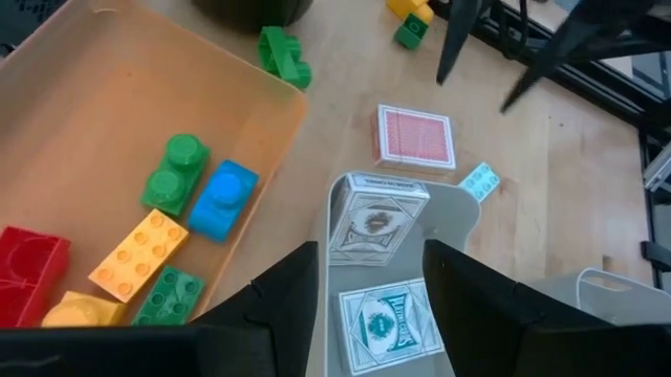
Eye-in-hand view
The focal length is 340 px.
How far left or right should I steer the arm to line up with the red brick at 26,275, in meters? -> For the red brick at 26,275: 0.206m left.
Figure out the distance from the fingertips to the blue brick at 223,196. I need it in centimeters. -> The fingertips are 16.7cm from the blue brick at 223,196.
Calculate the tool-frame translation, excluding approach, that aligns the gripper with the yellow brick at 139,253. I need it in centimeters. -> The sideways and vertical offset from the gripper's axis to the yellow brick at 139,253 is 15.6cm left and 7.2cm down.
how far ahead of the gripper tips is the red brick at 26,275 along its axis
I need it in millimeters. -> It's 83mm.
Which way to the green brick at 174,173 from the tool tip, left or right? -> Should be left.
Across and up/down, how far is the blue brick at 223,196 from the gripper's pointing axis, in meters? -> To center the blue brick at 223,196 on the tool axis, the gripper moves 0.094m left and 0.032m down.
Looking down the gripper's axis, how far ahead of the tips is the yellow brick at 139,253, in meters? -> 0.120m ahead.
